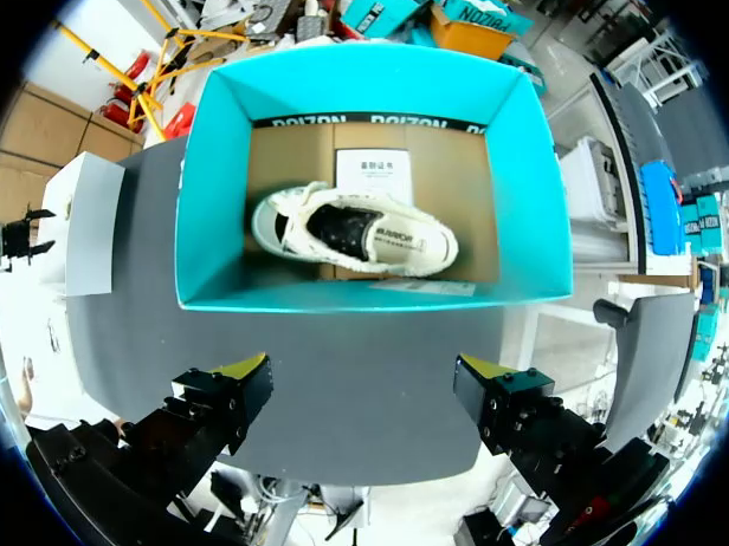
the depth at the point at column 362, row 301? 8.4 in
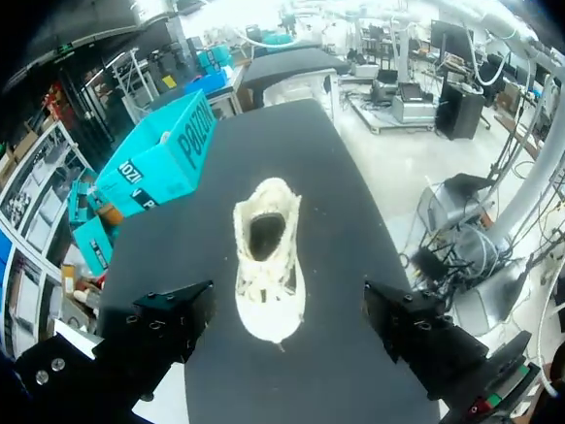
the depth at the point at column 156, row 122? 26.0 in
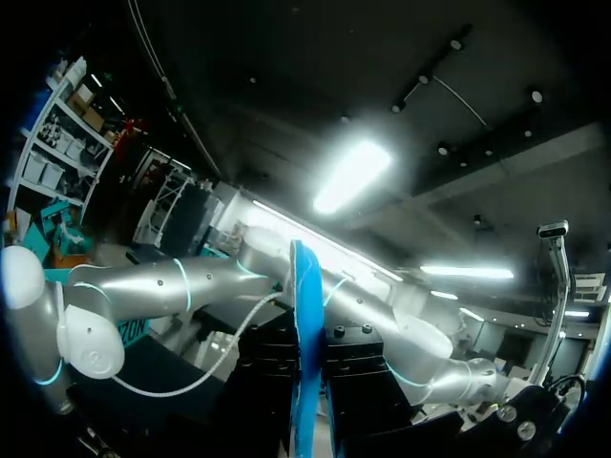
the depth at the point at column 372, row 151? 71.5 in
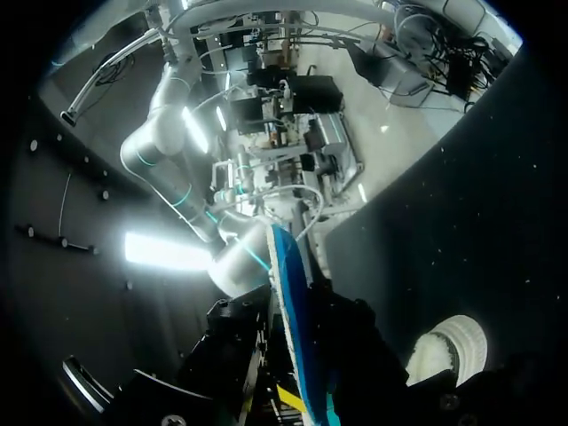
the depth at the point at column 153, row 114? 12.8 in
